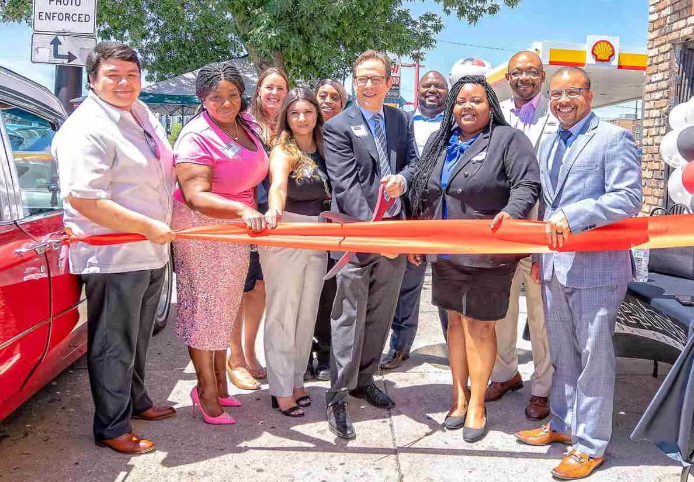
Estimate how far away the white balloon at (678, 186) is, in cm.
385.5
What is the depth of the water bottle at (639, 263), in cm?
377.7
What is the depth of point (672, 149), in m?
3.936
